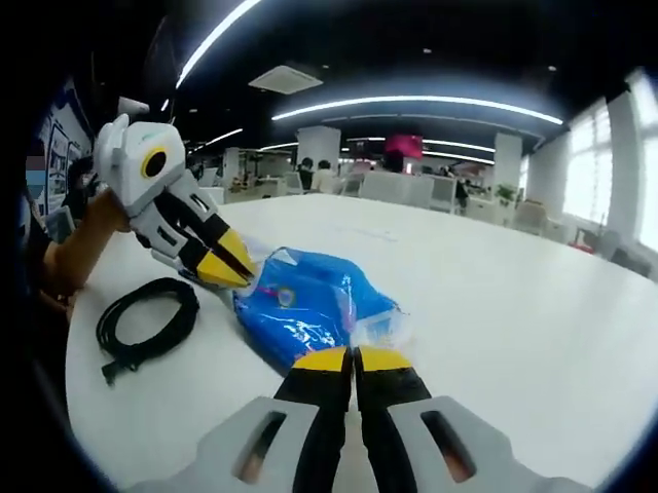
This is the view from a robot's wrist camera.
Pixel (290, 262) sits 0.18 meters from the camera.
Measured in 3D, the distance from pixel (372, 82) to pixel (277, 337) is 4.06 meters.
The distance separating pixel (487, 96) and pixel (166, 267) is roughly 4.30 meters.
